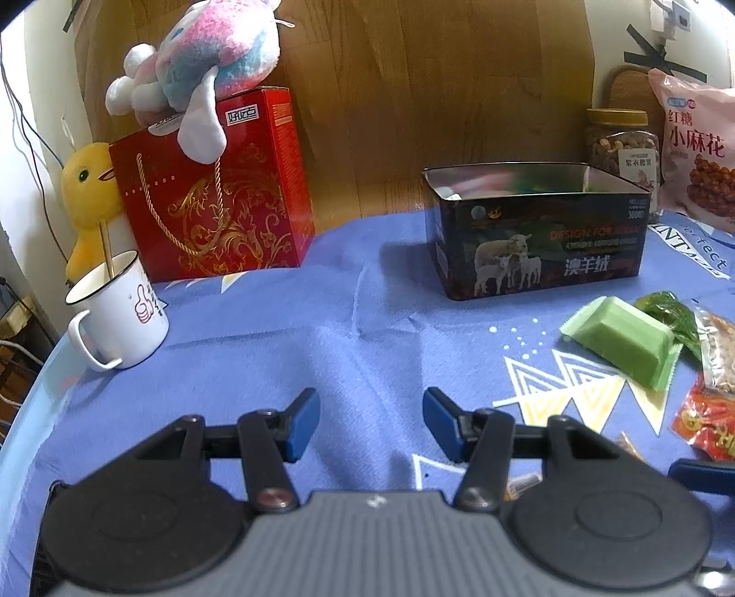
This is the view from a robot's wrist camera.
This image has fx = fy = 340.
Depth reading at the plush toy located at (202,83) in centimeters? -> 22.4 cm
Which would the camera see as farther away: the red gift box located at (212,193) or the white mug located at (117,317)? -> the red gift box
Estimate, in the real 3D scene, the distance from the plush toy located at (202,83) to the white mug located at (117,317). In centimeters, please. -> 22.0 cm
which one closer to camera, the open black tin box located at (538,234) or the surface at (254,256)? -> the open black tin box located at (538,234)
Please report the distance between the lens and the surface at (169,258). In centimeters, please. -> 35.1 cm
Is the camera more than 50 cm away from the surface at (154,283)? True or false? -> false
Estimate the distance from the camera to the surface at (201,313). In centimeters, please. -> 30.6 cm
